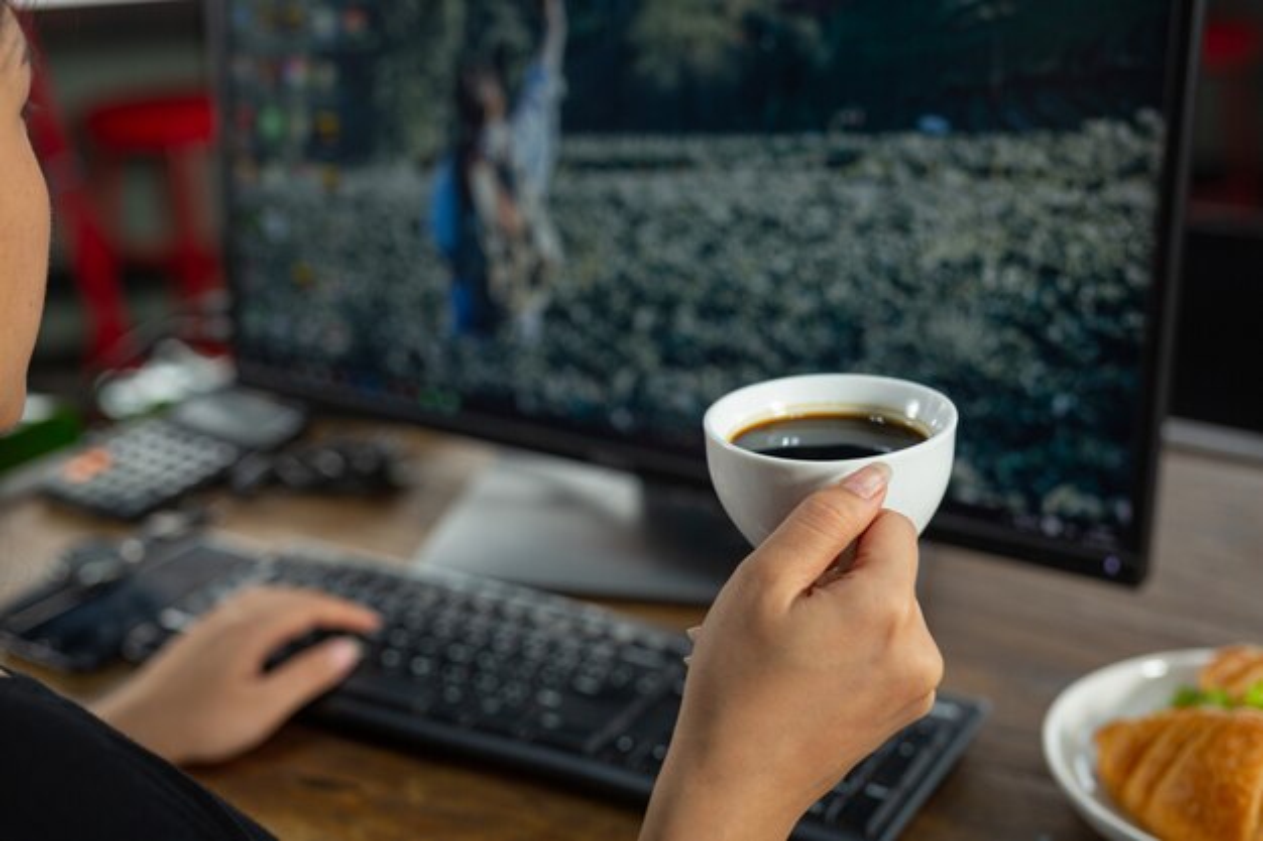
Q1. Estimate depth: the monitor stand.
A1. Approximately 1.40 m.

Q2. camera to the red stool located at x=180, y=170 distance pls
A2. Approximately 3.66 m.

Q3. Between the white coffee cup located at x=799, y=478 and the calculator located at x=172, y=452, what's the distance?
A3. Approximately 0.72 m.

Q4. distance from camera to the calculator?
A4. Approximately 1.56 m.

Q5. How far away from the viewer does the white coffee cup sit?
A5. Approximately 0.94 m.

Q6. Estimate the true distance between the monitor stand located at x=588, y=533 and the red stool located at x=180, y=170.
A6. Approximately 2.40 m.

Q7. Say the depth of point x=612, y=581.
A7. Approximately 1.35 m.

